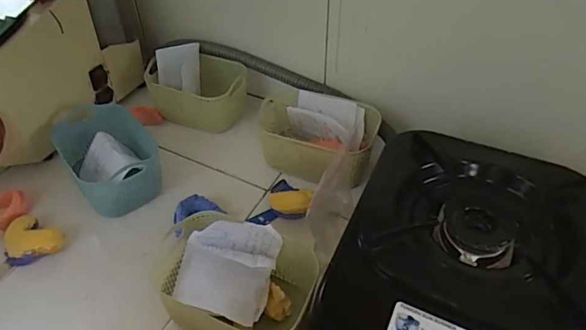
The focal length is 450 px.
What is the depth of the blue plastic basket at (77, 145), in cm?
69.0
